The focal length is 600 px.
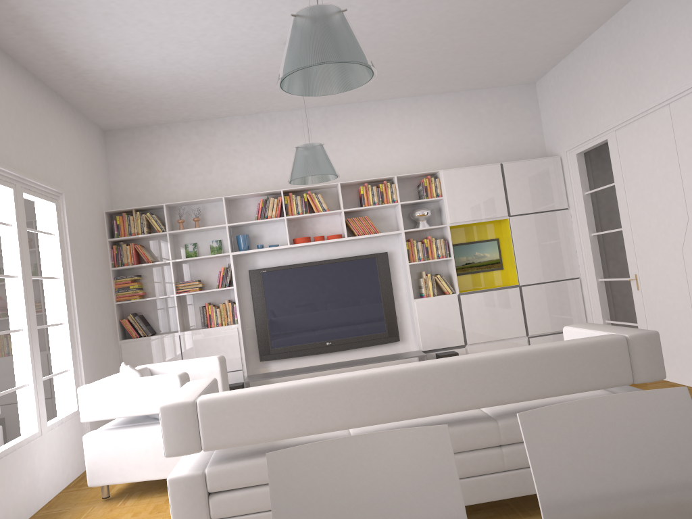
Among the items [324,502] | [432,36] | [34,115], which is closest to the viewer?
[324,502]

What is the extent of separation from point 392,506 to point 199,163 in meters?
6.25

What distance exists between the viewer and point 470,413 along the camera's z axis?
328 cm

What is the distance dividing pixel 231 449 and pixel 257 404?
0.43m

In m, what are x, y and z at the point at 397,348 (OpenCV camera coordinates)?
(0.62, 1.21, 7.16)

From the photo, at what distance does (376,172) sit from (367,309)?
1690mm

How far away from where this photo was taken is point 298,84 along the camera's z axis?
9.48 feet

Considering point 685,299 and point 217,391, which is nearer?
point 217,391

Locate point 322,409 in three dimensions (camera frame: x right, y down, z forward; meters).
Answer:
(-0.12, 0.82, 3.00)

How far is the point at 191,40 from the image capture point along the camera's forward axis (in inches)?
197

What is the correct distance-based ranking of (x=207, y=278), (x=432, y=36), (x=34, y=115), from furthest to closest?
1. (x=207, y=278)
2. (x=432, y=36)
3. (x=34, y=115)

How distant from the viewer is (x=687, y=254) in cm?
510

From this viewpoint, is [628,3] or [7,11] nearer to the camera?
[7,11]

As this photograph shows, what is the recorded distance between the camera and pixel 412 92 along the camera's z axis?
288 inches

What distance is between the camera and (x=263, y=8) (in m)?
4.62

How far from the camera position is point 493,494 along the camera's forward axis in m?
3.05

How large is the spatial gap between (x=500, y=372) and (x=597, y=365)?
0.52 m

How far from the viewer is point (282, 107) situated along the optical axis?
7.18 meters

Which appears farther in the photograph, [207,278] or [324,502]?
[207,278]

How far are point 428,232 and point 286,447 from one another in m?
4.57

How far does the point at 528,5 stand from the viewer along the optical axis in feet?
17.2

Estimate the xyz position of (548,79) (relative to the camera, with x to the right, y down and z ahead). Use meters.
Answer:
(2.45, -2.03, 7.26)

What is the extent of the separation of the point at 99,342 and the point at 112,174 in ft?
7.03
